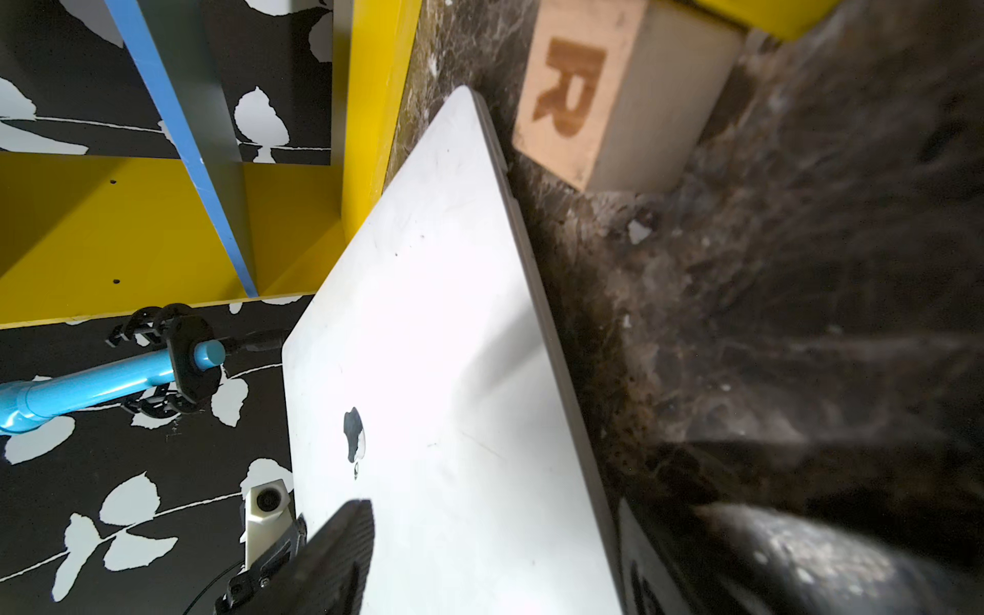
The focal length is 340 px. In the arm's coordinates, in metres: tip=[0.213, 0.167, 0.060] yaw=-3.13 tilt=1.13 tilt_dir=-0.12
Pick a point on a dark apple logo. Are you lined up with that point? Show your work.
Dark apple logo: at (353, 430)
Spot straight below the gripper: (549, 487)
Gap right in the image ≈ -0.131 m
Gap up in the image ≈ -0.053 m, after correcting for the viewing angle (in raw pixels, the point is above the landing spot)
Image right, in the arm's axes = (cos(yaw), sin(yaw)) = (cos(-3.13), sin(-3.13)) = (-1.000, -0.012)
Image up, in the arm's axes = (-sin(yaw), cos(yaw)) = (0.012, -1.000)
Move = gap right × image right + gap up × image up = -0.131 × (-1.000, -0.012) + (-0.053) × (0.012, -1.000) = (0.130, 0.055) m
Target = tip + move = (0.213, 0.167) + (0.130, 0.055) = (0.343, 0.222) m
Length of the move = √(0.130² + 0.055²) = 0.141 m
Lined up (within 0.02 m)? 0.141 ≥ 0.02, so no
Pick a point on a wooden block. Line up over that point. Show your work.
Wooden block: at (630, 62)
Spot straight below the gripper: (549, 487)
Gap right in the image ≈ 0.013 m
Gap up in the image ≈ 0.098 m
Image right, in the arm's axes = (cos(yaw), sin(yaw)) = (cos(-3.13), sin(-3.13)) = (-1.000, -0.012)
Image up, in the arm's axes = (-sin(yaw), cos(yaw)) = (0.012, -1.000)
Move = gap right × image right + gap up × image up = 0.013 × (-1.000, -0.012) + 0.098 × (0.012, -1.000) = (-0.012, -0.098) m
Target = tip + move = (0.213, 0.167) + (-0.012, -0.098) = (0.201, 0.069) m
Length of the move = √((-0.012)² + (-0.098)²) = 0.099 m
Lined up already (within 0.02 m)? 0.099 ≥ 0.02, so no
